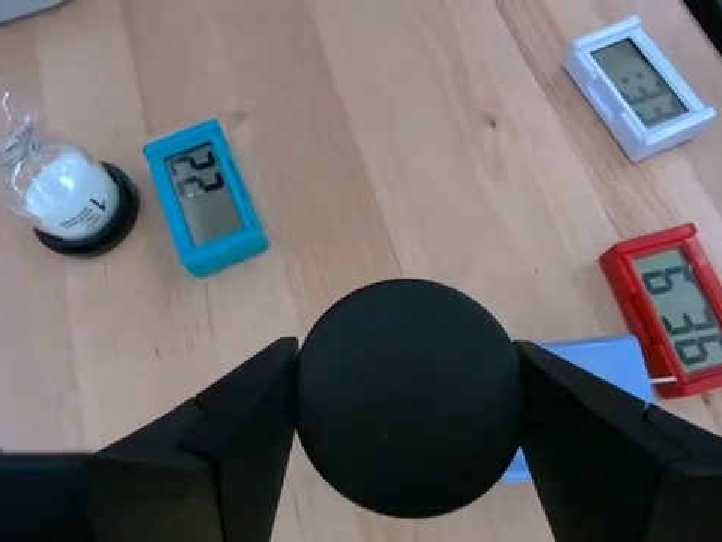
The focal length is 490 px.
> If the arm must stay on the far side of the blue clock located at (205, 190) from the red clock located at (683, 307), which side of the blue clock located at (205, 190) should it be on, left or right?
Left.
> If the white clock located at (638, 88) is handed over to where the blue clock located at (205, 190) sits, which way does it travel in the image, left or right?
Left.
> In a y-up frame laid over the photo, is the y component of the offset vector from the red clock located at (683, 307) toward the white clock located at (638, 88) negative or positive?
Positive.
